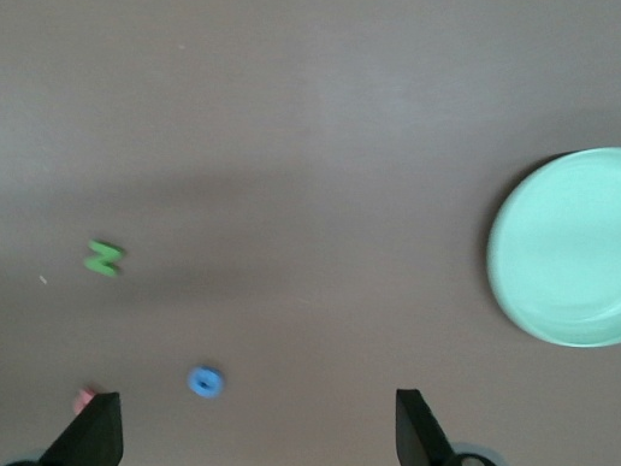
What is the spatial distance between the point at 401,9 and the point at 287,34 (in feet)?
0.357

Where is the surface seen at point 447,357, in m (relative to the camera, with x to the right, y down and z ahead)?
(0.145, 0.132, 0.502)

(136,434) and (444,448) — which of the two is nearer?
(444,448)

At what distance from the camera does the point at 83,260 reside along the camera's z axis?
47.3 centimetres

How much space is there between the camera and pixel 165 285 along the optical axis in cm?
48.0

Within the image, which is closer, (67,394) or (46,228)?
(46,228)

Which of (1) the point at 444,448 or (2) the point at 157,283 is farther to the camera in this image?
(2) the point at 157,283

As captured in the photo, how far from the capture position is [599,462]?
1.730ft

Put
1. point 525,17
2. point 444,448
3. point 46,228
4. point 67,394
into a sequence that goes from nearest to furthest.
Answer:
point 444,448 < point 525,17 < point 46,228 < point 67,394

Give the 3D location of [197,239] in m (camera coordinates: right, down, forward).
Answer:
(-0.115, 0.006, 0.471)

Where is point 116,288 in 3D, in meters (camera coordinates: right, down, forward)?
(-0.204, 0.058, 0.480)

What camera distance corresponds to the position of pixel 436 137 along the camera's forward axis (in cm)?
45.9

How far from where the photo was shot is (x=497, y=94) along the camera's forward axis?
452 millimetres

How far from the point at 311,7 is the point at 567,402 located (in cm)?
48.8

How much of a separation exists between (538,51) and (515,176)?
0.389 feet

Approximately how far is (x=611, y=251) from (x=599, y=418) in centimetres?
18.8

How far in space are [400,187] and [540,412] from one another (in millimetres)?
294

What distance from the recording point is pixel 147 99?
444 millimetres

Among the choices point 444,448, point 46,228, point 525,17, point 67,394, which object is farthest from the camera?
point 67,394

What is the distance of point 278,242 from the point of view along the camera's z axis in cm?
47.4

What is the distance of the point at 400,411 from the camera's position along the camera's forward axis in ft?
0.468

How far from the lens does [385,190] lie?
0.467 metres
